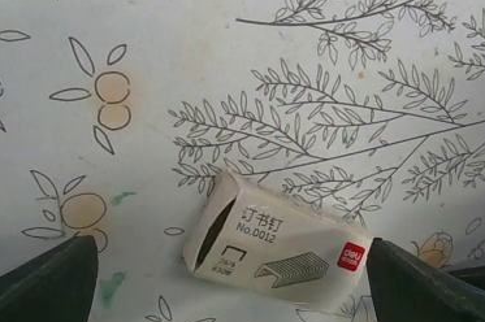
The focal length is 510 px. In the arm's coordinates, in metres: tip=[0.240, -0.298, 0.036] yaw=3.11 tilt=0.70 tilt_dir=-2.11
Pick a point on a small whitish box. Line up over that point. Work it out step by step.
Small whitish box: pixel (260, 242)
Spot straight below the gripper: (232, 250)
Offset right in the picture ≈ 0.008 m
Offset up in the picture ≈ 0.002 m
Picture right, in the arm's axes = (cos(yaw), sin(yaw)) = (cos(3.11), sin(3.11)) = (-1.000, 0.032)
Picture up, in the arm's axes = (-sin(yaw), cos(yaw)) = (-0.032, -1.000)
Move = offset right × picture right + offset up × picture up = 0.008 × (-1.000, 0.032) + 0.002 × (-0.032, -1.000) = (-0.008, -0.002) m
Goal = tip + move = (0.240, -0.298) + (-0.008, -0.002) = (0.232, -0.300) m
Length of the move = √((-0.008)² + (-0.002)²) = 0.008 m
Lined up already (within 0.02 m)? 0.008 < 0.02, so yes
